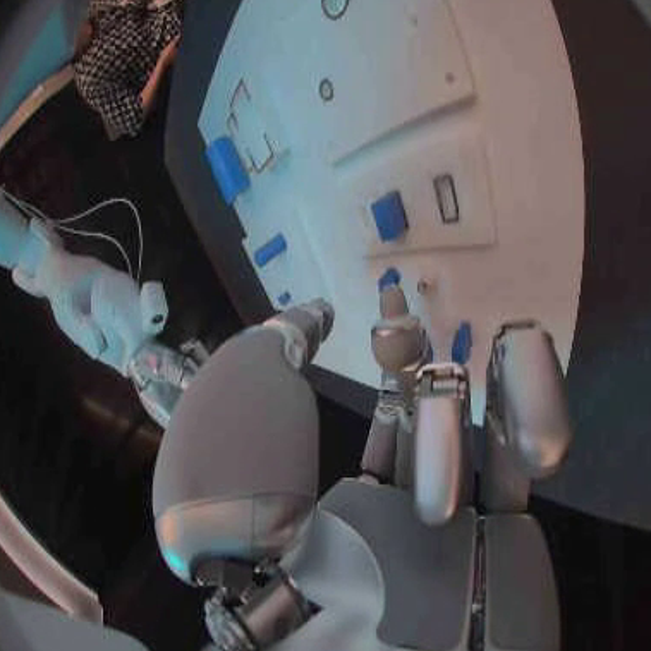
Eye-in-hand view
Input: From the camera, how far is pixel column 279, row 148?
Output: 18.6 centimeters
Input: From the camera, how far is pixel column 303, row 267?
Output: 27.2 centimeters
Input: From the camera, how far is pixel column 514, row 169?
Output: 8.6 centimeters
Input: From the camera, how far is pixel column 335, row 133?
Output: 14.7 centimeters
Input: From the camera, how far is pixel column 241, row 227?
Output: 35.1 centimeters
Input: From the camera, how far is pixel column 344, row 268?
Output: 22.7 centimeters
